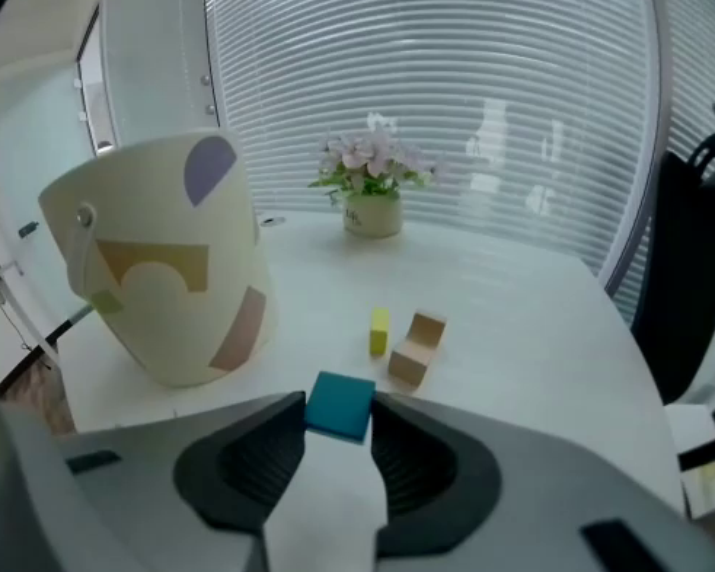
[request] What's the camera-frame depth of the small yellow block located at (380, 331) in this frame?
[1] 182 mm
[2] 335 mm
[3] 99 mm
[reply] [1] 182 mm
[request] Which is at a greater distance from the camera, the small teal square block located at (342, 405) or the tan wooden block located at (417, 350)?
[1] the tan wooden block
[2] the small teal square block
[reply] [1] the tan wooden block
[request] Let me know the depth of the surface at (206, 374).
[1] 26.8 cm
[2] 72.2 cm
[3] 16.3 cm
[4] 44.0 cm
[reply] [3] 16.3 cm
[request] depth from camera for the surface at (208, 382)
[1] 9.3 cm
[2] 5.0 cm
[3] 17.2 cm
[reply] [3] 17.2 cm
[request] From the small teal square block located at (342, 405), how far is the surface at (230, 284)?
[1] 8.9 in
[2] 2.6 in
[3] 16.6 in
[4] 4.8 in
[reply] [4] 4.8 in
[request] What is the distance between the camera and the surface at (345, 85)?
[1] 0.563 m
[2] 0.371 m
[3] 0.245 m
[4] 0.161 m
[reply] [2] 0.371 m
